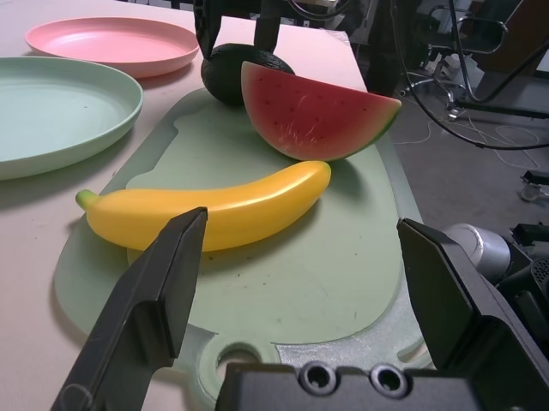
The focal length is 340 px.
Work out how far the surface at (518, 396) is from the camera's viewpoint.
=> 70 mm.
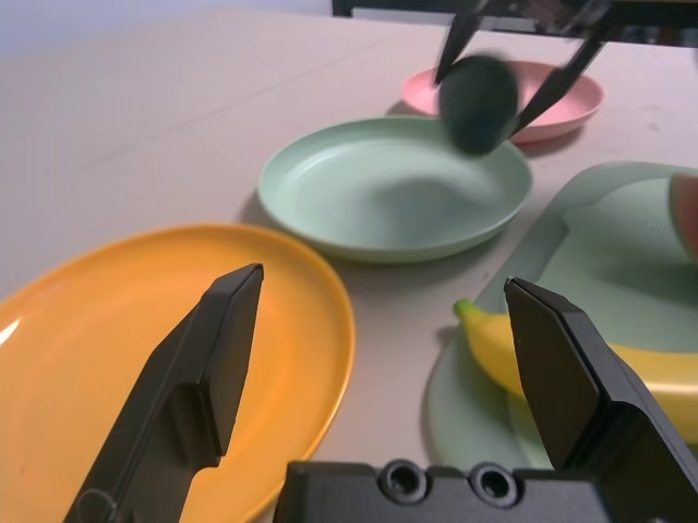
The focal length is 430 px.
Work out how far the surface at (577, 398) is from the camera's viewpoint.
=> 85 mm.
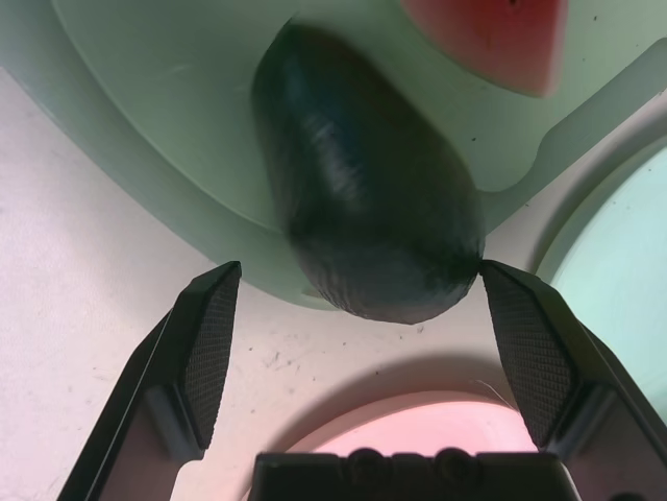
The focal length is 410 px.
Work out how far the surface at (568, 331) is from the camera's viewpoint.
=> 85 mm.
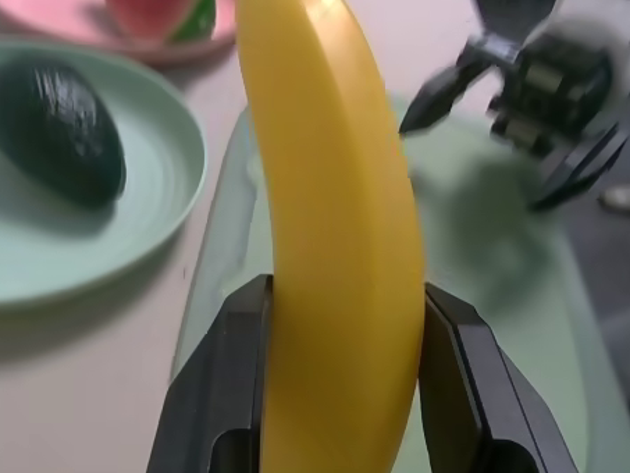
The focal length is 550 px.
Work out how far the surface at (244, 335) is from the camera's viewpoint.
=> 98 mm.
